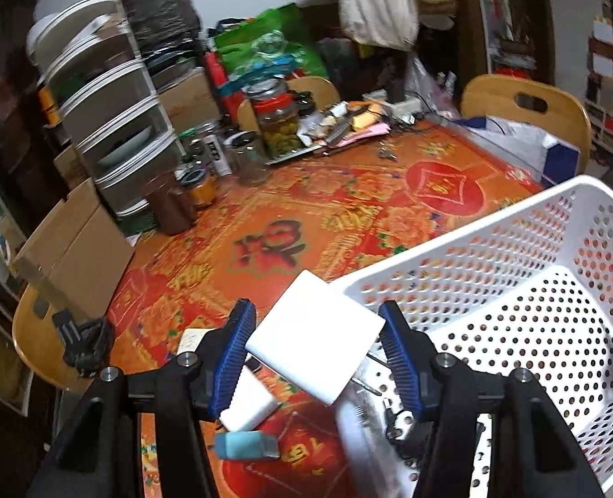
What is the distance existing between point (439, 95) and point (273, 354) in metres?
0.97

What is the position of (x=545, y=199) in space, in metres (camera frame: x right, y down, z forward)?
(0.210, -0.041, 0.174)

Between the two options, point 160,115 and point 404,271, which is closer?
point 404,271

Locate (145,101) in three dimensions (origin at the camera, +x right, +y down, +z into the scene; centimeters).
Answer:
(-36.9, -32.7, 48.7)

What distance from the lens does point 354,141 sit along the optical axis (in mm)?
593

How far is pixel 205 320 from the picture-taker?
370 mm

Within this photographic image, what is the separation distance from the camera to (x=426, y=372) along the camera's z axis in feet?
0.24

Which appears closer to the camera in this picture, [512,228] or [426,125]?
[512,228]

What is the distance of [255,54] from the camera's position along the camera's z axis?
0.88 metres

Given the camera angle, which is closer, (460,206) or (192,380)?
(192,380)

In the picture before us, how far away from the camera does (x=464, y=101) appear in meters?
0.62

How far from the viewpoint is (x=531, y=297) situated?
230mm

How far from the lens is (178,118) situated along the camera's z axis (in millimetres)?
856

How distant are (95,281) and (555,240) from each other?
71.9 centimetres

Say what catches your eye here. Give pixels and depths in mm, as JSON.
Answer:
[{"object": "red-orange printed cloth", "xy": [279, 238], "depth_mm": 449}, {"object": "flat white square box", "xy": [319, 337], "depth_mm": 100}, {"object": "white block", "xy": [252, 405], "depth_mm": 231}, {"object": "white perforated basket", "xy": [527, 310], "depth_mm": 223}]

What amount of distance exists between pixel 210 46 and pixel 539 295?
1363 millimetres

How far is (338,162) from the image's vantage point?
1.864ft

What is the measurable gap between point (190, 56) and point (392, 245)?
961 millimetres
